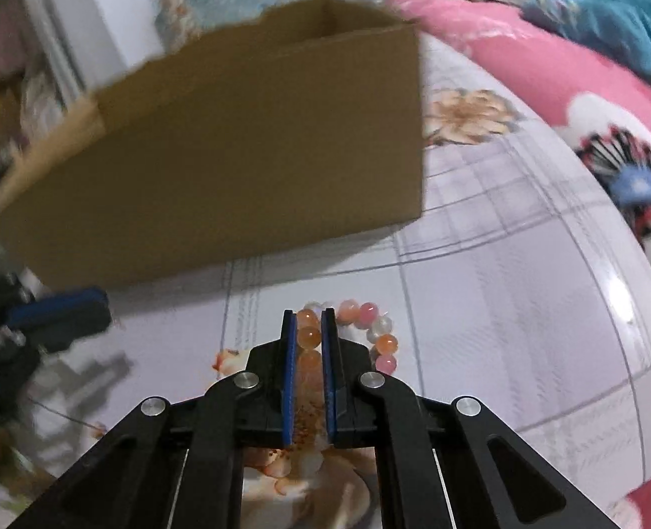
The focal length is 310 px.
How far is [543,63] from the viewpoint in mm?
215

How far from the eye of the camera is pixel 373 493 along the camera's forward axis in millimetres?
101

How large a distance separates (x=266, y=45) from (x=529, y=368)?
0.34 metres

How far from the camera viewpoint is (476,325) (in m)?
0.13

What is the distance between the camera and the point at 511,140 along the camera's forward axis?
178 millimetres

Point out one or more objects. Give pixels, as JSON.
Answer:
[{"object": "orange-pink bead bracelet", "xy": [382, 341]}]

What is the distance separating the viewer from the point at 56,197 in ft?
0.37

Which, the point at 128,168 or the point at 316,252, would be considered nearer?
the point at 128,168

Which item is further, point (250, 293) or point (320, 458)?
point (250, 293)

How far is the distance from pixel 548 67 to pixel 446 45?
0.548 ft

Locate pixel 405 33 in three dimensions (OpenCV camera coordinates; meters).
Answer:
(0.031, -0.084, 0.087)

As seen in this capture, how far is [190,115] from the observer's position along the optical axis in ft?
0.33

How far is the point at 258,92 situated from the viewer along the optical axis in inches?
3.91

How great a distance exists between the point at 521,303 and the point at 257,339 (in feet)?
0.44

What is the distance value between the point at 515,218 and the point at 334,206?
104 millimetres

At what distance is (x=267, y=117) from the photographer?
10.9 cm

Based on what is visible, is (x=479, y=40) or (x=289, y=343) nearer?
(x=289, y=343)

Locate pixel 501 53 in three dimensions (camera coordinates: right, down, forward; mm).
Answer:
(213, -245, 255)
